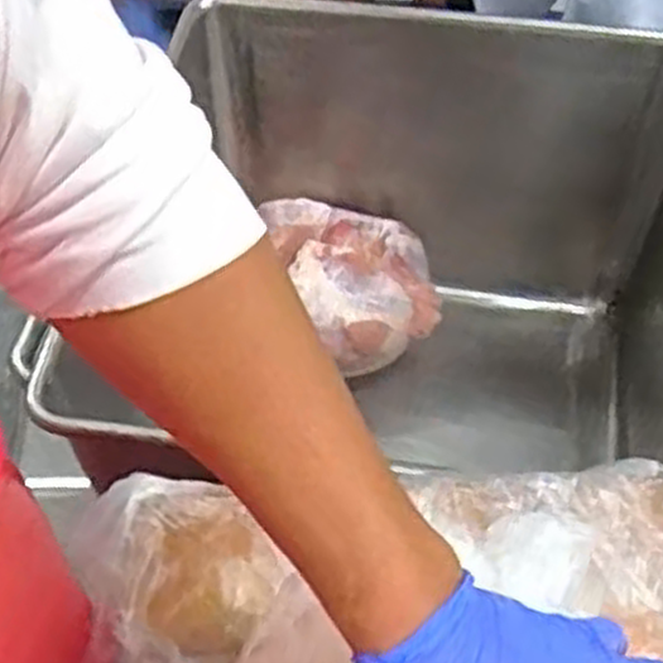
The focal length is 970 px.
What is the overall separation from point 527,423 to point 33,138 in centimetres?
115.8

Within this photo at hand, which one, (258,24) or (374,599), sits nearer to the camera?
(374,599)

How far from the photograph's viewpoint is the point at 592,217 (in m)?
1.45

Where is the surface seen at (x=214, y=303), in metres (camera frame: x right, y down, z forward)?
(-0.043, -0.010, 0.356)

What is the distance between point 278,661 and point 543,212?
1056 millimetres

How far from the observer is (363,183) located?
1470 mm

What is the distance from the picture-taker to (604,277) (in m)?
1.49

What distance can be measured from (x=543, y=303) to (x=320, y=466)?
120.6 cm

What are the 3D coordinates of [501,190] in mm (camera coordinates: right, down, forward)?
(268, -221, 1515)

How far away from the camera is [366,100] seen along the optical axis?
141.2cm

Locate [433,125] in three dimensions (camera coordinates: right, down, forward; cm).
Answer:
(15.0, -29.9, 141.4)

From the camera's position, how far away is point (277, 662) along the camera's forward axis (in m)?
0.58

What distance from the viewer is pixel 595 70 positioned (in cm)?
124.5

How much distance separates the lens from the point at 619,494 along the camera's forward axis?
69.4 cm

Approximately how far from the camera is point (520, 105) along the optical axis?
137.3 centimetres

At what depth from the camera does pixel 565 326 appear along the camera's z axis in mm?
1482

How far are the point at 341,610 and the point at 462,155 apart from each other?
44.19 inches

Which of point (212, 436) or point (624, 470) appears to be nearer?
point (212, 436)

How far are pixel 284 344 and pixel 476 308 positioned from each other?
118.7cm

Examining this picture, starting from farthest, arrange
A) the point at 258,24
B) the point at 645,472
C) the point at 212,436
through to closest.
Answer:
the point at 258,24 > the point at 645,472 > the point at 212,436

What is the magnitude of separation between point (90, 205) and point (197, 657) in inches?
15.69

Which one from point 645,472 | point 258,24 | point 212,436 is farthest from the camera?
point 258,24
